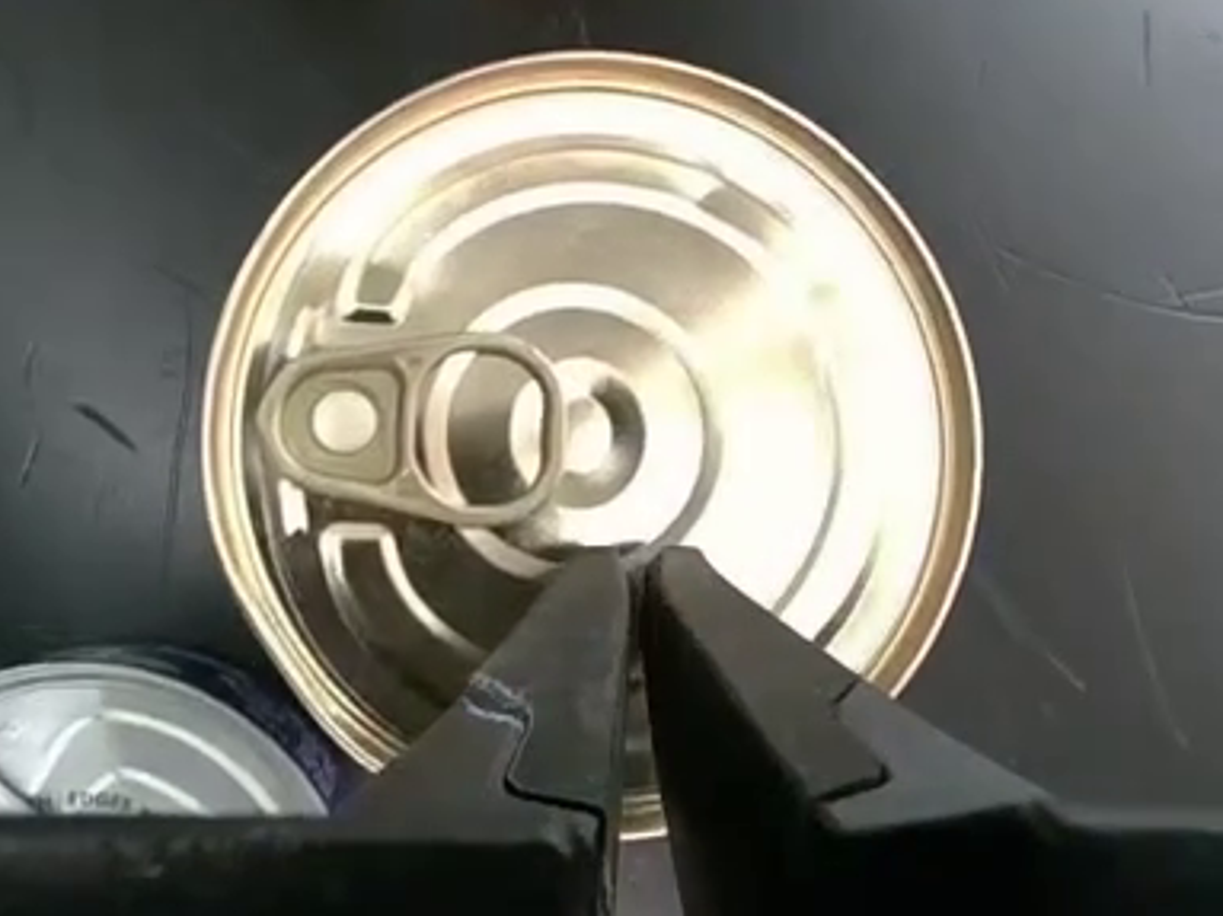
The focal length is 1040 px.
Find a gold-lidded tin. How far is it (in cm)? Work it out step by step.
Location: (592, 333)
Edges: (206, 448), (961, 337)
Apparent span = sqrt((961 - 206)**2 + (448 - 337)**2) = 763 px
True span ~ 8.1 cm
Depth = focal length * true span / apparent span = 1040 * 8.1 / 763 = 11.0 cm
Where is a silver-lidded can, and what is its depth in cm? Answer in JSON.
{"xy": [81, 735], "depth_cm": 15.0}
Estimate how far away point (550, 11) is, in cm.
20.0
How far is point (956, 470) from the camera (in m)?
0.113
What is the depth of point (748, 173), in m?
0.113
